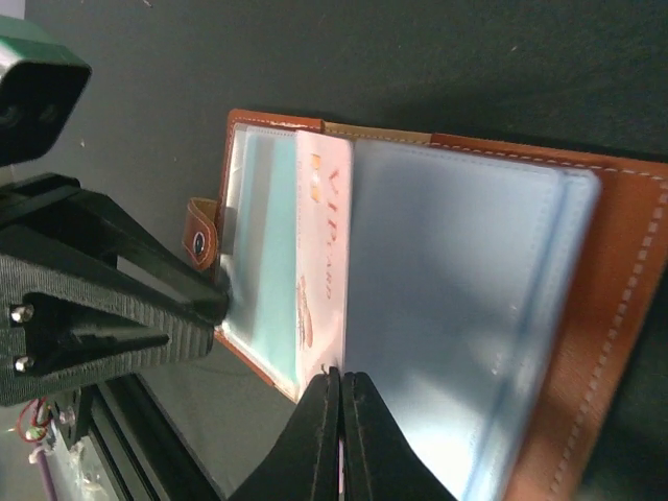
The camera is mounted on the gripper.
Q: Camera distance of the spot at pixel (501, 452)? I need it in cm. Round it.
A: 10 cm
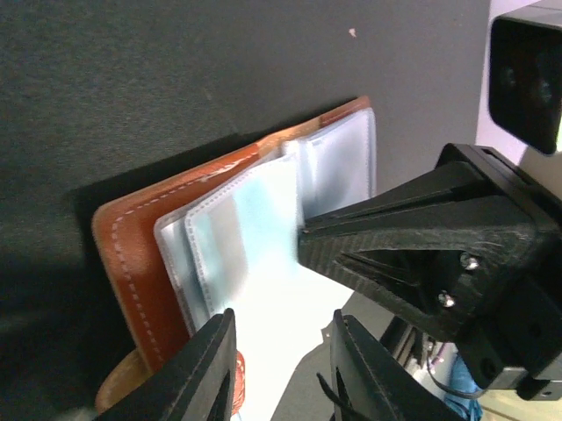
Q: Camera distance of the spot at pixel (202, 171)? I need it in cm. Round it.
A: 10 cm
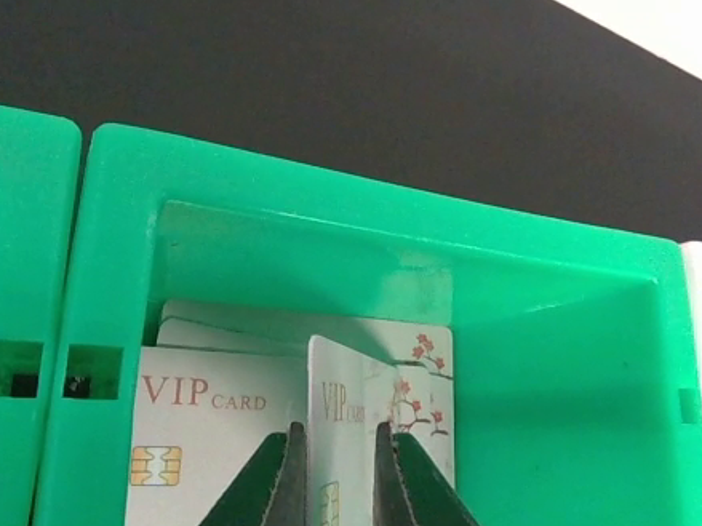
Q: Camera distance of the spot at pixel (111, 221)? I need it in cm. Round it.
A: 8 cm
